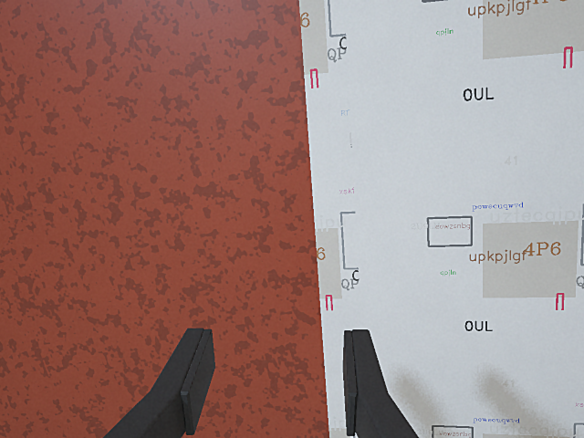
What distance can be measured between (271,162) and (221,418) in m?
0.126

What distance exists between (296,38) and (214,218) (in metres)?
0.083

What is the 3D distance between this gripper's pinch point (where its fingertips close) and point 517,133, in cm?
12.5

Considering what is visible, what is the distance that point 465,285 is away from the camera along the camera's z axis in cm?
18.9

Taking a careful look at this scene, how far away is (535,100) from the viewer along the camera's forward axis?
17.0 centimetres

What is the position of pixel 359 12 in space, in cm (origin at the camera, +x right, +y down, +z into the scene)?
(2.6, -7.9, 17.8)

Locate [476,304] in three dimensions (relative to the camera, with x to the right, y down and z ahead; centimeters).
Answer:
(7.7, 3.6, 19.0)

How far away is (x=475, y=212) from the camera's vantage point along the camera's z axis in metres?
0.183

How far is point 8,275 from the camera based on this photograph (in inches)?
9.35

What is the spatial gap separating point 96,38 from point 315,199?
0.115 m

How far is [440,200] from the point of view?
7.28 inches

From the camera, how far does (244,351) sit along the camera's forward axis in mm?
218

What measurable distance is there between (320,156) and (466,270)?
0.251 feet

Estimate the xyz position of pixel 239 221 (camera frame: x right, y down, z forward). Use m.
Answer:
(-0.023, 0.001, 0.206)

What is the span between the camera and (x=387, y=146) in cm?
18.5

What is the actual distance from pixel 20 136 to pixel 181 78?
0.083 meters

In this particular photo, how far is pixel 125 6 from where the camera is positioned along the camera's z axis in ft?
0.649

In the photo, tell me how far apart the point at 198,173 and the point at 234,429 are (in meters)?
0.124

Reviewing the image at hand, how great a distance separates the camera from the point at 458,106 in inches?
6.94
